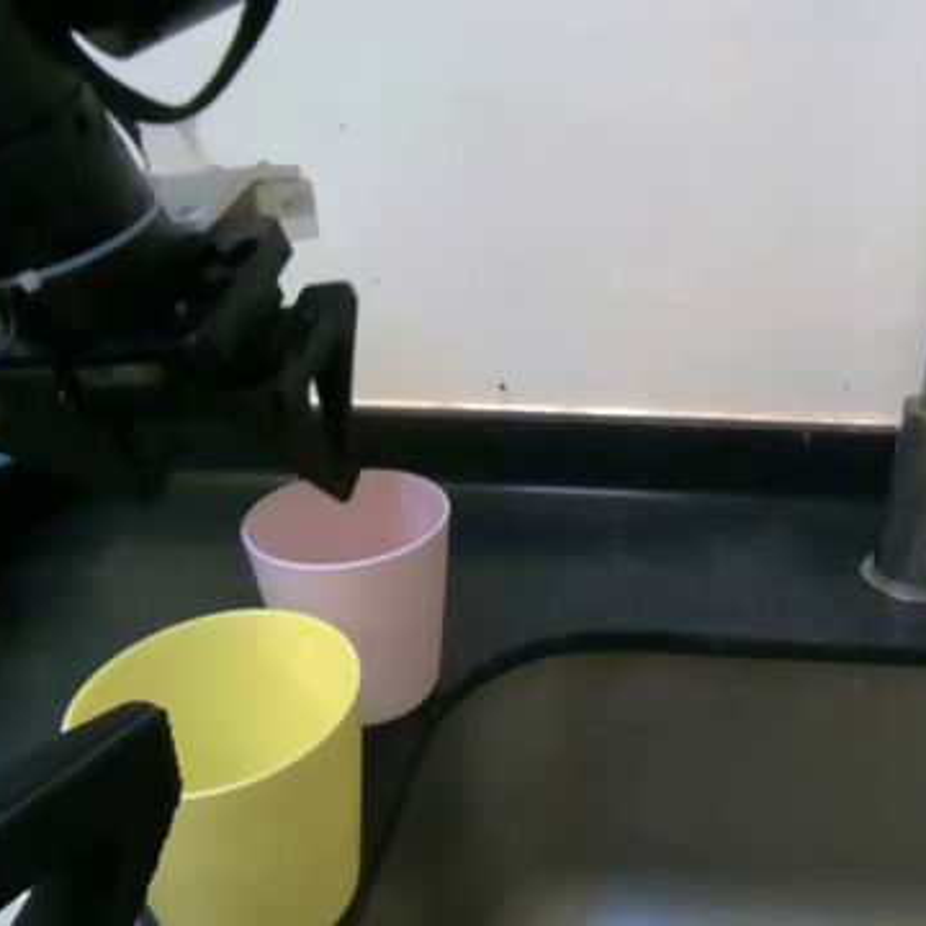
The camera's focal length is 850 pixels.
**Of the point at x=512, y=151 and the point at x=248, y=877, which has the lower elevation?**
the point at x=248, y=877

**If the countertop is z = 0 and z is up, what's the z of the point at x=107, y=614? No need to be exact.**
0 cm

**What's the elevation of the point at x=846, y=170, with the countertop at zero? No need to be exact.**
19 cm

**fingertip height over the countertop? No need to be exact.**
17 cm

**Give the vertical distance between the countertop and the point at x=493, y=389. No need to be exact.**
6 cm

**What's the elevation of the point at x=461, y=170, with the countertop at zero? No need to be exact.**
18 cm

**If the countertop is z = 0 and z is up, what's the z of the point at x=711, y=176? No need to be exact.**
18 cm

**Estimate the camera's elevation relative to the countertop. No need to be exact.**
25 cm

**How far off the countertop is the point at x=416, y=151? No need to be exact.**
19 cm

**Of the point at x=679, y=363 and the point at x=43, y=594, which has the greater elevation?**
the point at x=679, y=363

